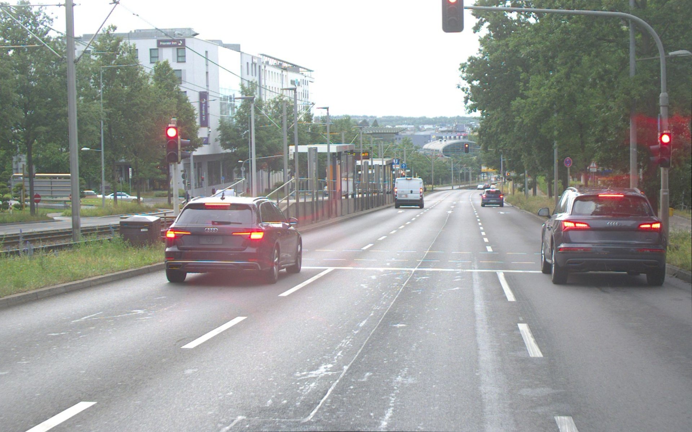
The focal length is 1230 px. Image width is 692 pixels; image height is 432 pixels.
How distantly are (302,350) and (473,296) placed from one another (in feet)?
22.8

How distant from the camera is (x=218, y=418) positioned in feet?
27.1

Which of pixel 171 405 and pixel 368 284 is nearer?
pixel 171 405

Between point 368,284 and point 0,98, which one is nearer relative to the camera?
point 368,284

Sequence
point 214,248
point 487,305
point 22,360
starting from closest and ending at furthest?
point 22,360 < point 487,305 < point 214,248

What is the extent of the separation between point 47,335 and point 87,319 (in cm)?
133

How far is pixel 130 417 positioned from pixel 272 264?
11.3 meters

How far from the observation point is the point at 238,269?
19300mm

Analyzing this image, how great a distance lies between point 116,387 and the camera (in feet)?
31.0

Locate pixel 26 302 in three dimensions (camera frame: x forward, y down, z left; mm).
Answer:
(15932, 1162, 4087)

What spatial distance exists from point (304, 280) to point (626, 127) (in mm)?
17852

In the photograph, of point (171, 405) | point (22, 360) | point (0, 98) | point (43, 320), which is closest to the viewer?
point (171, 405)

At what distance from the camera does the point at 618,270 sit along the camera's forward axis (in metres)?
20.3

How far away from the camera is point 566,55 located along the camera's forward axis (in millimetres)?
34385

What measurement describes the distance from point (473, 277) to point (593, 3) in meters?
15.2

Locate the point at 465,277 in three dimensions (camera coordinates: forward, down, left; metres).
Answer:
(22.43, 1.19, -2.20)

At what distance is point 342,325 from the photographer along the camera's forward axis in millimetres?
14152

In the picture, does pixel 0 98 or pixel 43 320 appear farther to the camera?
pixel 0 98

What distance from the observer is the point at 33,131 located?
72.8 meters

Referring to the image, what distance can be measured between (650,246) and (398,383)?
11.2m

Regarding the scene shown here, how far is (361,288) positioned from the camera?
768 inches

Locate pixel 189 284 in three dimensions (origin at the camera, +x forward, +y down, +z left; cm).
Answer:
(1956, 116, 245)

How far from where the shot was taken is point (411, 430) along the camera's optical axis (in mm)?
7931
